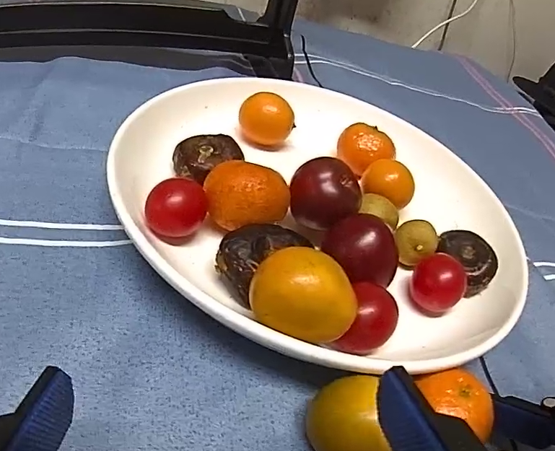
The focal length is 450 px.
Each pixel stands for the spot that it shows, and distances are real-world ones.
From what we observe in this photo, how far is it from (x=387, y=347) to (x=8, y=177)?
237 mm

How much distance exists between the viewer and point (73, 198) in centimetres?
23.8

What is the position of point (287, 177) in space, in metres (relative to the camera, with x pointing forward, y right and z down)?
(0.295, 0.007, -0.032)

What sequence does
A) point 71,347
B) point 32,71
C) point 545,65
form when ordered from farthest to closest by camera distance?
point 545,65 > point 32,71 > point 71,347

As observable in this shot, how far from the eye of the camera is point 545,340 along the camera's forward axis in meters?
0.247

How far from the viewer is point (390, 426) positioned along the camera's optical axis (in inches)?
4.03

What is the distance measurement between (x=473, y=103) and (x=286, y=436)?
54.1 centimetres

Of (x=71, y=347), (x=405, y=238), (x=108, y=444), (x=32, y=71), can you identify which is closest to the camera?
(x=108, y=444)

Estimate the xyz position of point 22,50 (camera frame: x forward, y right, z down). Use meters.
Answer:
(0.367, -0.249, -0.182)

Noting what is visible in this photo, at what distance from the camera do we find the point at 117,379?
16.5cm

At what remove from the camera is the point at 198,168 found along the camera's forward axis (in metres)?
0.245

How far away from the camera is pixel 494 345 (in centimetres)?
18.4

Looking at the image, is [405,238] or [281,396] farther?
[405,238]

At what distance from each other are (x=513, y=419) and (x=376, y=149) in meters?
0.195

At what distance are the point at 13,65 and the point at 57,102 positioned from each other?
96mm

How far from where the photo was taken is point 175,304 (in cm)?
20.1

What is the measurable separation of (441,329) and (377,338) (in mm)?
58

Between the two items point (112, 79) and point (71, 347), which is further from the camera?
point (112, 79)

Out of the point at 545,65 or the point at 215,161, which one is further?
the point at 545,65

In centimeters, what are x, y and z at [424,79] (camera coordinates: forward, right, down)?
(57.6, 20.9, -20.5)

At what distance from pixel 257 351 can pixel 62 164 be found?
0.566 ft

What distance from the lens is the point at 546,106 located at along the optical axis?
1087mm

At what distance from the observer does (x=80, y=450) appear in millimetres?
138
